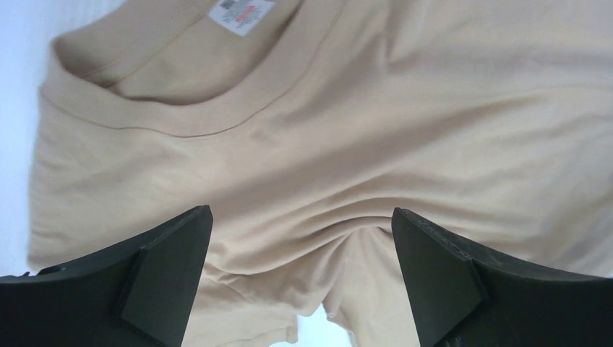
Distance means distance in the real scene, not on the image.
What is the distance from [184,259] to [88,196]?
5.82 inches

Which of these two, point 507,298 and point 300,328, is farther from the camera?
point 300,328

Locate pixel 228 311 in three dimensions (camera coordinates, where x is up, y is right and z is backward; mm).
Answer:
(-134, -76, -301)

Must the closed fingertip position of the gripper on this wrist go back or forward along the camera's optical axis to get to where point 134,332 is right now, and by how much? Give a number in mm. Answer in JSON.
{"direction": "back", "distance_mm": 67}

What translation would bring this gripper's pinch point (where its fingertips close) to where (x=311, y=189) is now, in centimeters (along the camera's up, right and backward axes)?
(0.6, 0.8, -9.9)

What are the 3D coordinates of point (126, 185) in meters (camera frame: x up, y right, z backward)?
(-0.008, -0.127, -0.218)

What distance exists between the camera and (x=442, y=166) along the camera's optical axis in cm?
26.3

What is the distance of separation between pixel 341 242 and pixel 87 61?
22.9 cm

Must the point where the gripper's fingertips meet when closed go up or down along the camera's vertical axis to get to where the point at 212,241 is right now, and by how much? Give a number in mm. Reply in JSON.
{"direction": "down", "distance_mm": 37}

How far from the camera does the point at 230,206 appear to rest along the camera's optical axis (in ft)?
0.797

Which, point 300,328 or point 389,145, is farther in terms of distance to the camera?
point 300,328

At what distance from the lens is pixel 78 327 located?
0.063 m

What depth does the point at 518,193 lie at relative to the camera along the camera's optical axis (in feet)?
0.974

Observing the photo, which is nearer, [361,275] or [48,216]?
[48,216]

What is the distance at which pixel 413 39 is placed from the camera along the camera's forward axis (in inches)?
8.09

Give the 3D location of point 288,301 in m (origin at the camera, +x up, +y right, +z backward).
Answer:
(-0.127, -0.018, -0.310)

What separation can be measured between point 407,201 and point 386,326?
18.0cm

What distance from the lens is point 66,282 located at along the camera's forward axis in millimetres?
59

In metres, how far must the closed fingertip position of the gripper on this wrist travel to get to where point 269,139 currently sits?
0.087

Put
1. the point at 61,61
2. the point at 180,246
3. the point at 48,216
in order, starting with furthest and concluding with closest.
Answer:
1. the point at 48,216
2. the point at 61,61
3. the point at 180,246

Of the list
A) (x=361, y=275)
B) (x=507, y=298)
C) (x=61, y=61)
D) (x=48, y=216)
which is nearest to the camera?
(x=507, y=298)

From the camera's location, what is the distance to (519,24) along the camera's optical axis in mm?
214

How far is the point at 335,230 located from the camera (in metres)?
0.275

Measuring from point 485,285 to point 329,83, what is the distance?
0.537 ft

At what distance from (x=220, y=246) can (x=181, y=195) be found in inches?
2.24

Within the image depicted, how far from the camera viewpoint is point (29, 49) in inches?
6.68

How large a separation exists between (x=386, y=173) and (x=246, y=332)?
219 millimetres
